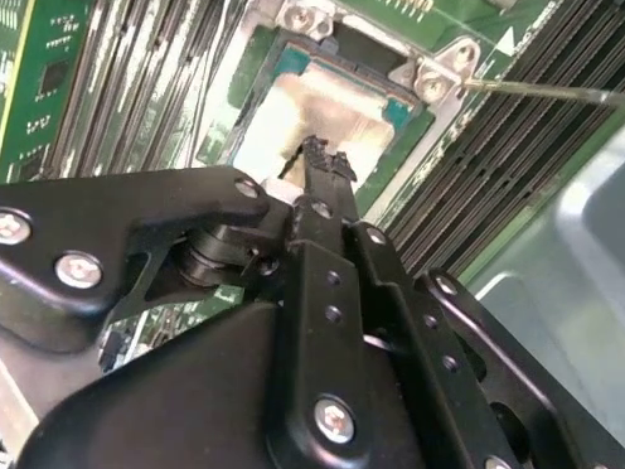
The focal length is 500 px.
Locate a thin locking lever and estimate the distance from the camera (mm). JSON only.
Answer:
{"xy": [568, 95], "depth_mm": 118}

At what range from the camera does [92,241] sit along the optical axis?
0.073 meters

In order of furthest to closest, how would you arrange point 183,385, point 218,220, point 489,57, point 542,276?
point 542,276
point 489,57
point 218,220
point 183,385

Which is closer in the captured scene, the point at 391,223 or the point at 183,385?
the point at 183,385

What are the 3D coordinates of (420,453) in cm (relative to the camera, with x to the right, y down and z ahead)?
(1.6, 3.2, 7.6)

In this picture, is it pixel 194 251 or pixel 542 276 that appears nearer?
pixel 194 251

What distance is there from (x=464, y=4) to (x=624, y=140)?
0.249ft

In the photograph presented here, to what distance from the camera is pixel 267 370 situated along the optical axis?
7.3 cm

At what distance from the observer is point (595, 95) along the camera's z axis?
113mm

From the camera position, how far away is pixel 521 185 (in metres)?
0.183

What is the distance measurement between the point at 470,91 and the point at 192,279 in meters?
0.108

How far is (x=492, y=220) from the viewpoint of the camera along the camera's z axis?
0.627ft

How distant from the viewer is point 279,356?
0.074 meters

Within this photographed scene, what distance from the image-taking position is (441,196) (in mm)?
185

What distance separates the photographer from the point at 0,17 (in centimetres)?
14.0

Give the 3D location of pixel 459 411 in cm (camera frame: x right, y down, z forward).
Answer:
(2.2, 2.6, 7.7)

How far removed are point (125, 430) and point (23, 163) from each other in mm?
122

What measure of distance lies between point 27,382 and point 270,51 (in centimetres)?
11.8
